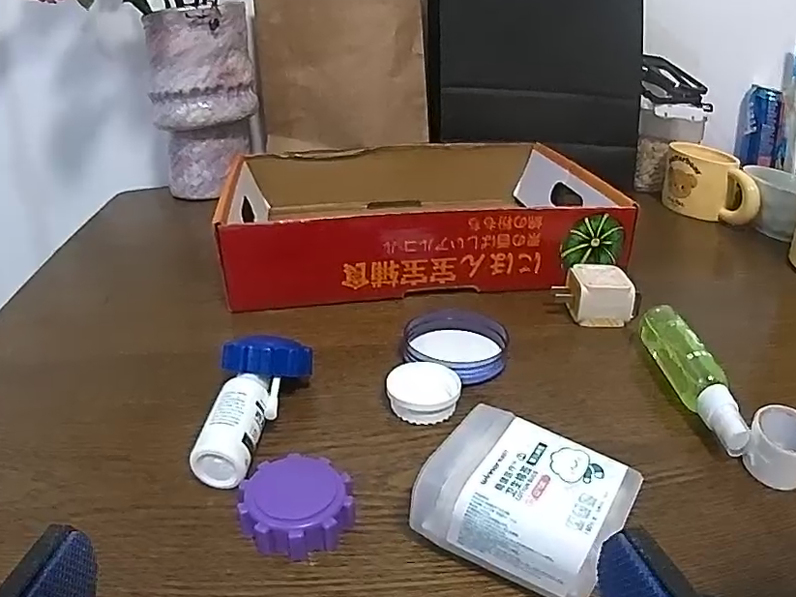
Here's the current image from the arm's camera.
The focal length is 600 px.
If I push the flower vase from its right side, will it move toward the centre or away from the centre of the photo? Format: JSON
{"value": "away from the centre"}
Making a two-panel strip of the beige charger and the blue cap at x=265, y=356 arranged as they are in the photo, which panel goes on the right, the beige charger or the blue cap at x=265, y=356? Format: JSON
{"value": "the beige charger"}
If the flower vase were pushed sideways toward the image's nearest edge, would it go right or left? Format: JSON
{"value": "left"}
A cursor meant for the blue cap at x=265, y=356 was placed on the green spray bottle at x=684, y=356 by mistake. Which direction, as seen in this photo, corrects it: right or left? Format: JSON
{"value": "left"}
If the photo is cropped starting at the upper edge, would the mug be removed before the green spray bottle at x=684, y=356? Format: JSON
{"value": "yes"}
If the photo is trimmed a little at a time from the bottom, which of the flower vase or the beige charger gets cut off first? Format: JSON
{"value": "the beige charger"}
